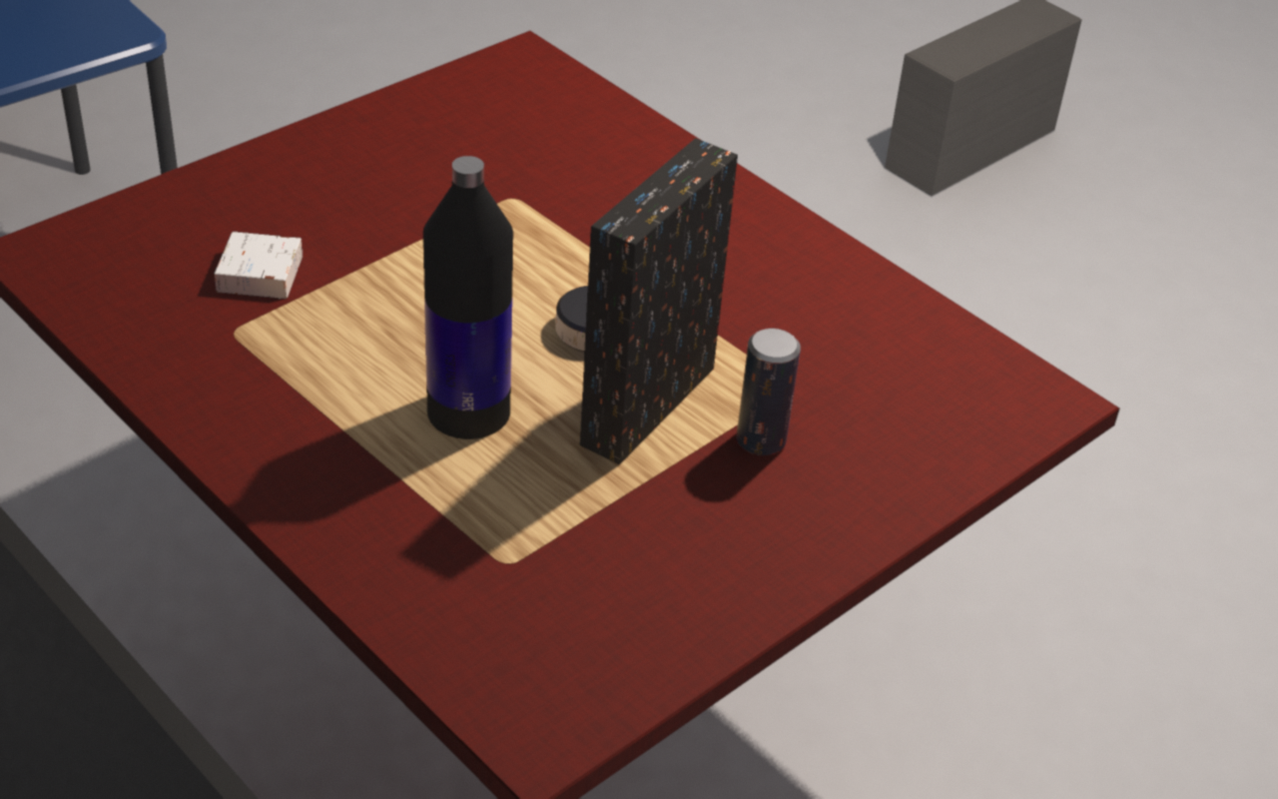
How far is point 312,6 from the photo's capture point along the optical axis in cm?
382.9

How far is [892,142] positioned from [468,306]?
1.837 m

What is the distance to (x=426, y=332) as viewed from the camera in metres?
1.831

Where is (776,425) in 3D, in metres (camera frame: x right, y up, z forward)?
(0.141, -0.027, 1.867)

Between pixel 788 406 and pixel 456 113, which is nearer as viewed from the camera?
pixel 788 406

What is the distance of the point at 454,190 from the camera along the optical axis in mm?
1725

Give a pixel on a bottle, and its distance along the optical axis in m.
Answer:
(468, 308), 1.775 m

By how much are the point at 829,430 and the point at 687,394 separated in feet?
0.515

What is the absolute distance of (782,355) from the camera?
1.812 m

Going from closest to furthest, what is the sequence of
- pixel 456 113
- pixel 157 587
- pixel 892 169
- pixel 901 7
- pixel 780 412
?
pixel 780 412 → pixel 456 113 → pixel 157 587 → pixel 892 169 → pixel 901 7

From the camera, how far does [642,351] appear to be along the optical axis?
180.4 cm

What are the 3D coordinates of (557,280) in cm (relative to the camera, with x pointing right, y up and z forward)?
(-9.4, 13.8, 210.2)

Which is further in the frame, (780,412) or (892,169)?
(892,169)

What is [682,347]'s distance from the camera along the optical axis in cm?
189.1

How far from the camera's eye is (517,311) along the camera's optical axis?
2.055 metres

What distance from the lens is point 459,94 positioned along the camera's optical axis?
2391 mm

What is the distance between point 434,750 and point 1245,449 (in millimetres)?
1414

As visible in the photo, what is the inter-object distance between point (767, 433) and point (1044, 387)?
348 mm
